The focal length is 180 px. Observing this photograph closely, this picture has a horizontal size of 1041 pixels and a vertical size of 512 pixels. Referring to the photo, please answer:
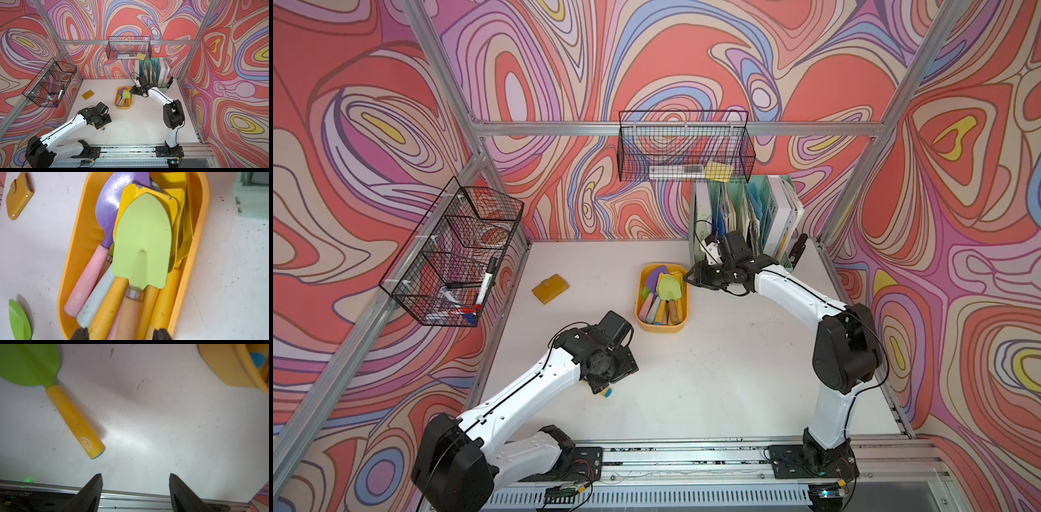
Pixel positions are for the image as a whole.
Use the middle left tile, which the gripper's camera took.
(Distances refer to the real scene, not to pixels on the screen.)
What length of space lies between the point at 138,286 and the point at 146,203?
89 mm

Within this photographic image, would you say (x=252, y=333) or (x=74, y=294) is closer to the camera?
(x=252, y=333)

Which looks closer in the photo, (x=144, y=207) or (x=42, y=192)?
(x=144, y=207)

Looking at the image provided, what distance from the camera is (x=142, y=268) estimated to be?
0.700 ft

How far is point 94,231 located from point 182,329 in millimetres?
175

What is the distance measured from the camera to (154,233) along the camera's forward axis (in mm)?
202

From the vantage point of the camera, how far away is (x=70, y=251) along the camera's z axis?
26.0 centimetres

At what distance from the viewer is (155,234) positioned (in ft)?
0.66

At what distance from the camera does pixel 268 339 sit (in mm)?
199

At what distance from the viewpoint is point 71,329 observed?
0.885ft

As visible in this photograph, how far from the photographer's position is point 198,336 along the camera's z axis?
23.4 cm

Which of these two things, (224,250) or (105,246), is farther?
(105,246)

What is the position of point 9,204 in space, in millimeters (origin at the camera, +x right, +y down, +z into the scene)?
(-335, -128, 461)

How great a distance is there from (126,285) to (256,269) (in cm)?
14.3

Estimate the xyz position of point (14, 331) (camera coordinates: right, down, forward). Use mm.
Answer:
(-285, 163, 435)

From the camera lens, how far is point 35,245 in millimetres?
418

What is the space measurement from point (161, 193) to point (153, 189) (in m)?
0.01
